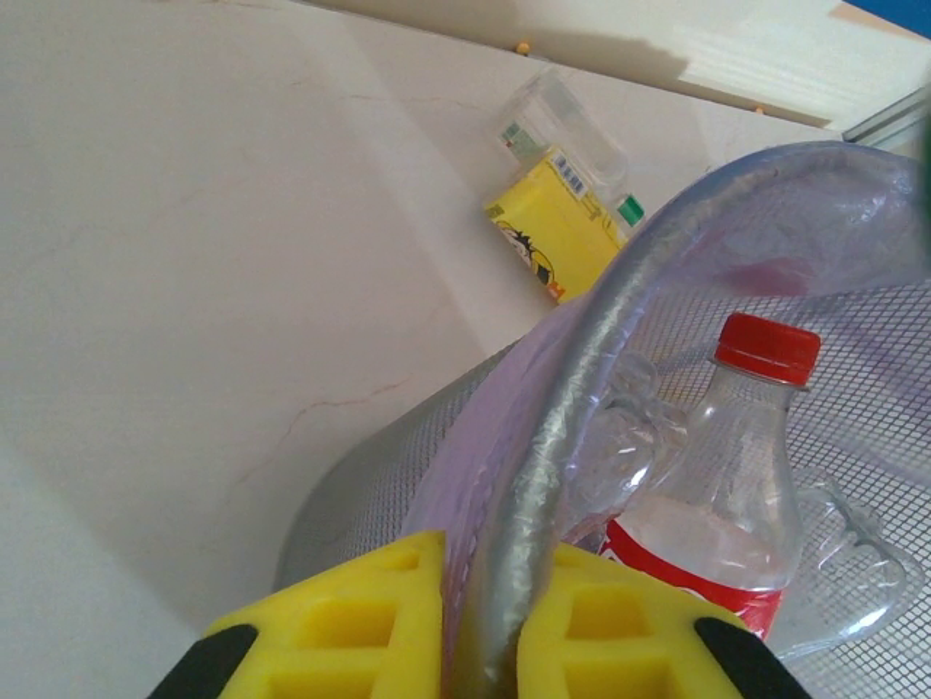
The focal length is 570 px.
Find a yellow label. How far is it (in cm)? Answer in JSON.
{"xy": [550, 214], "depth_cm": 37.4}
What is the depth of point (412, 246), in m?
0.398
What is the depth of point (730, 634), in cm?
6.2
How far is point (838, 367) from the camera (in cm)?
20.9
